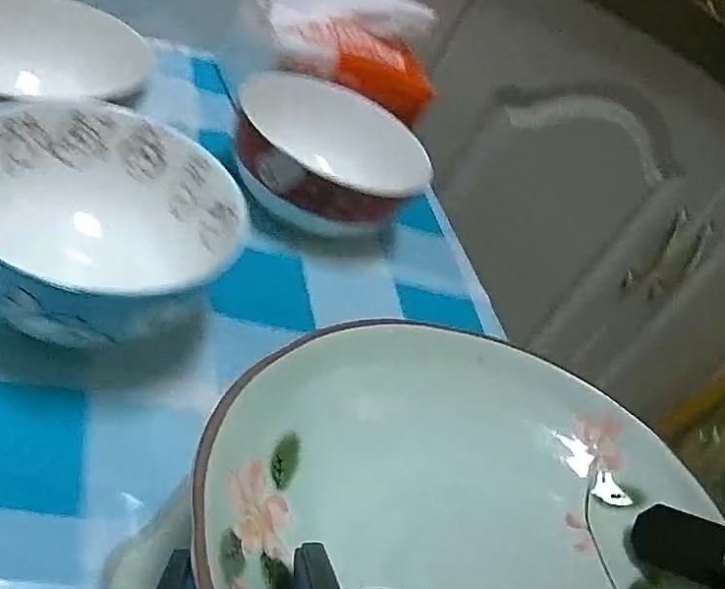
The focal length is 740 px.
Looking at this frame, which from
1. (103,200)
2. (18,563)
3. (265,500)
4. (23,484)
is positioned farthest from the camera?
(103,200)

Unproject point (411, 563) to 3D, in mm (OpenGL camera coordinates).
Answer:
(14, -68, -179)

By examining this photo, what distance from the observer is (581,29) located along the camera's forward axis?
1.965 feet

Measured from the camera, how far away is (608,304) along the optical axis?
895mm

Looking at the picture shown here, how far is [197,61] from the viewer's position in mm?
520

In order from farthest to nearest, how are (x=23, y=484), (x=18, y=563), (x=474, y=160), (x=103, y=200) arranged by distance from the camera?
(x=474, y=160) → (x=103, y=200) → (x=23, y=484) → (x=18, y=563)

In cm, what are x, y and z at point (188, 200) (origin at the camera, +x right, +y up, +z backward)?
(-7.5, 4.2, -31.2)

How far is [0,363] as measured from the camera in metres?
0.256

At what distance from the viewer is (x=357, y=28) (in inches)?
19.09

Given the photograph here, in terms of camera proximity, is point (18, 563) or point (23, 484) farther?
point (23, 484)

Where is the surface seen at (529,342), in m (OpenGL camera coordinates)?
(0.215, -0.058, -0.919)

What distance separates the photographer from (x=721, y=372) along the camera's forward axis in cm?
108.3

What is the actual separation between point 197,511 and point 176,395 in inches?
6.10

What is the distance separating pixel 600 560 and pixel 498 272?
62.5 cm

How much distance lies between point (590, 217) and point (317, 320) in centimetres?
50.5

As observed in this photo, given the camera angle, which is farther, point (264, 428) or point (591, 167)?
point (591, 167)

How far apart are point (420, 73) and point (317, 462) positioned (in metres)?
0.398

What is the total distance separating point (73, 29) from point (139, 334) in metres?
0.223

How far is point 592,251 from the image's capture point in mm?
818

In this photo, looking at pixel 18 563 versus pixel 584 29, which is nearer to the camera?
pixel 18 563

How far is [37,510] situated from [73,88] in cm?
24.1

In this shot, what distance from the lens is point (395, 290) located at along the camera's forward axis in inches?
16.12

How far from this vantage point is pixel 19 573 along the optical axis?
0.202 m
